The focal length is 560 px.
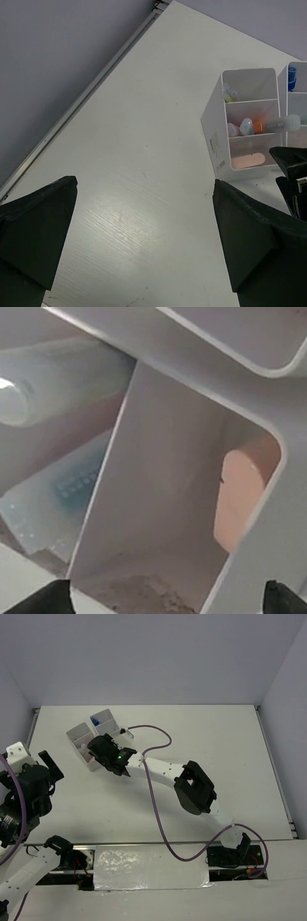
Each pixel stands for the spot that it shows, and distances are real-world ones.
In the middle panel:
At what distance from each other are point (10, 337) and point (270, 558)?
4.56 inches

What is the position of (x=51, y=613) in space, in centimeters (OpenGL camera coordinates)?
(-2.3, -3.5, -12.5)

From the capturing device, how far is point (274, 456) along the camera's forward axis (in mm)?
182

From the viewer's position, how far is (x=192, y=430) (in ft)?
0.652

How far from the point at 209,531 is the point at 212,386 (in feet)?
0.326

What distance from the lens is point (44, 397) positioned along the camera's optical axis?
0.456ft

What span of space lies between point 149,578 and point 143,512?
3.5cm

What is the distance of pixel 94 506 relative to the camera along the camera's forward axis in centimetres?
19.3

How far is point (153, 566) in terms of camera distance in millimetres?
234

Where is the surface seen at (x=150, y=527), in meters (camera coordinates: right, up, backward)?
(-0.001, -0.027, -0.219)

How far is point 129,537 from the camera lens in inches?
8.47

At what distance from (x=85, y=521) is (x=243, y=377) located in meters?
0.072

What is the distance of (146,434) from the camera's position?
186 millimetres

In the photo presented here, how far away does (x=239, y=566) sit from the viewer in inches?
7.11

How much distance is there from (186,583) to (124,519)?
47 mm

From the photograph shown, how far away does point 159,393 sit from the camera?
178 millimetres

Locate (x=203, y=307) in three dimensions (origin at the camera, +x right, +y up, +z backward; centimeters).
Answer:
(1.5, 4.5, -17.0)
